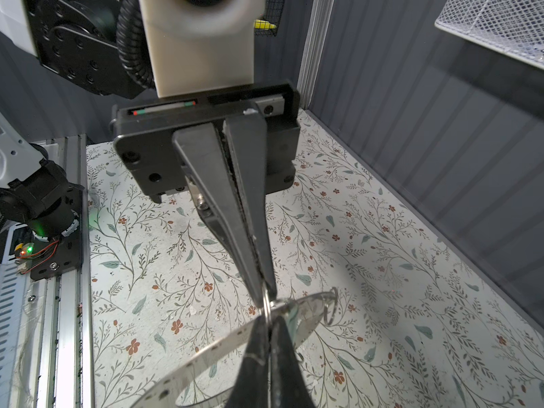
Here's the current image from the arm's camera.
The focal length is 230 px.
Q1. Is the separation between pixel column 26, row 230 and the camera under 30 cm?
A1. no

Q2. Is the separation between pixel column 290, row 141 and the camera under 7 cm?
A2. no

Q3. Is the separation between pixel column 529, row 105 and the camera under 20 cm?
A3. no

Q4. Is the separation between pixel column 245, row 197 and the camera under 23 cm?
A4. yes

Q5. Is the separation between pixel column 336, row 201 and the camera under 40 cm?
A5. no

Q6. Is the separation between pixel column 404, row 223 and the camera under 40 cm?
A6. no

